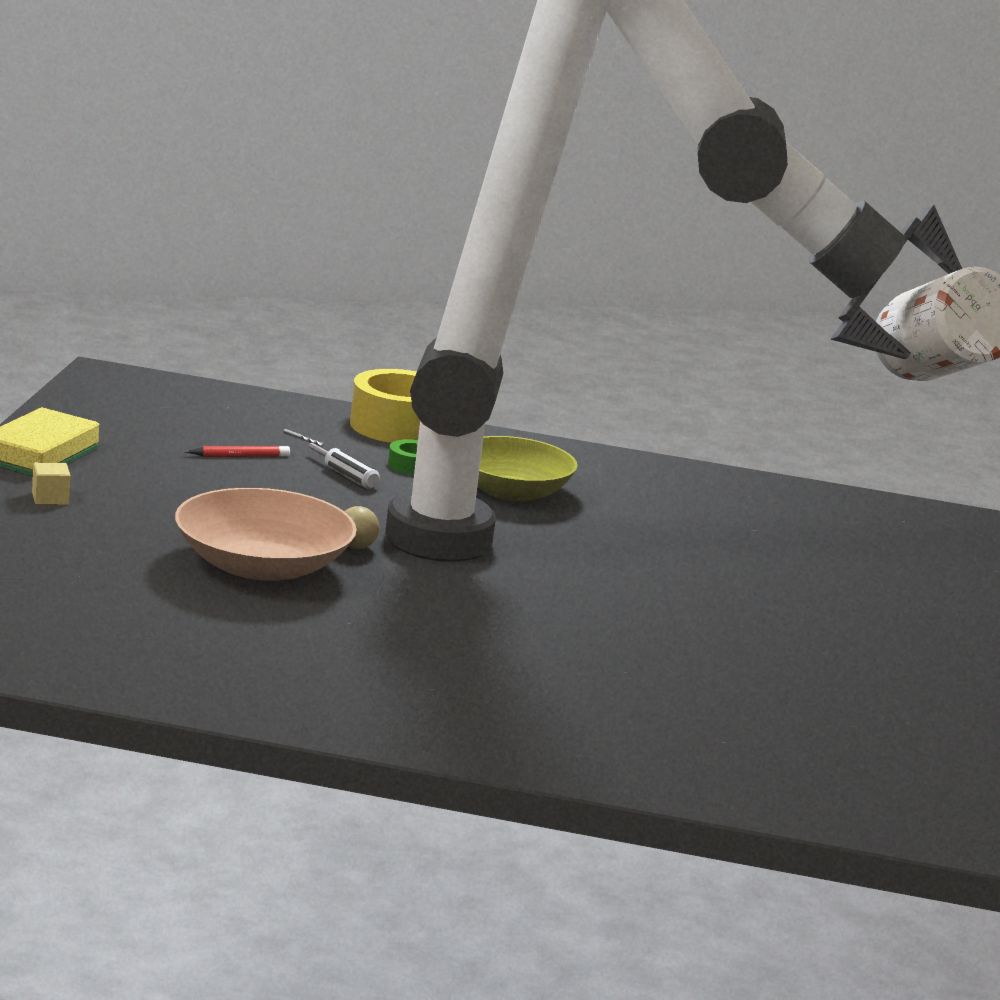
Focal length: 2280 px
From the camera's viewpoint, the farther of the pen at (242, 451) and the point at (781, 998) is the point at (781, 998).
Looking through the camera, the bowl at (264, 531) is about 7.0 feet away.
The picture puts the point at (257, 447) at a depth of 7.6 feet.
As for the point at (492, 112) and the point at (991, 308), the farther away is the point at (492, 112).
